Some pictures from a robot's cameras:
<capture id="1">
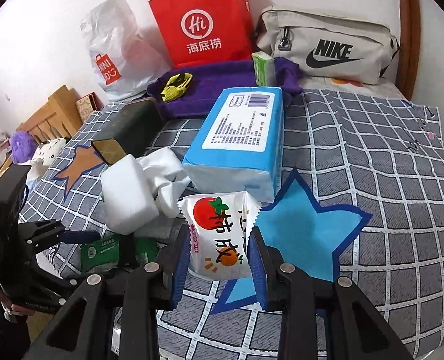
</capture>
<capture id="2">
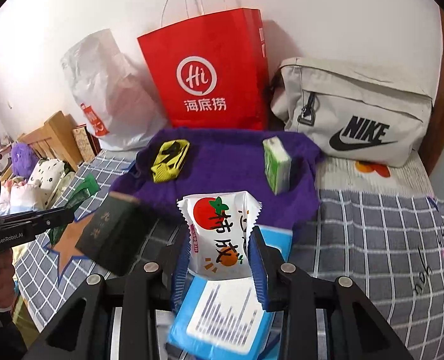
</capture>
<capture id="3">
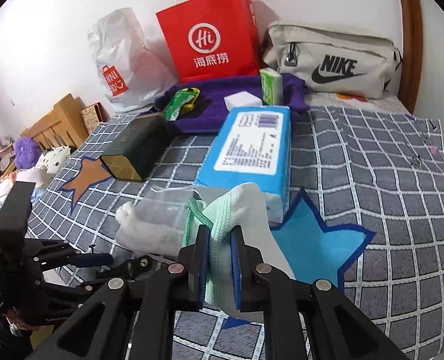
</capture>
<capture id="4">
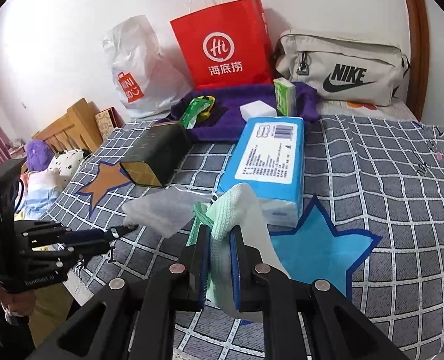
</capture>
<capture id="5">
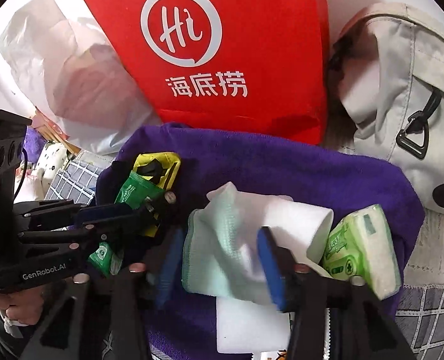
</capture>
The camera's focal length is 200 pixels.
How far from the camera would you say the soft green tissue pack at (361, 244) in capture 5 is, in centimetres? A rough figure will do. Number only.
8
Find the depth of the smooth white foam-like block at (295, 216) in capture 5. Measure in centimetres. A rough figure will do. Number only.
11
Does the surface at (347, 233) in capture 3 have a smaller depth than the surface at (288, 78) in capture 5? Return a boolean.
False
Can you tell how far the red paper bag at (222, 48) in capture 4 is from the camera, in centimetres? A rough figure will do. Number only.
42
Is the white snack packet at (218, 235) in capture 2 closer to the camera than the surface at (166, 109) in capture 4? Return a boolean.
True
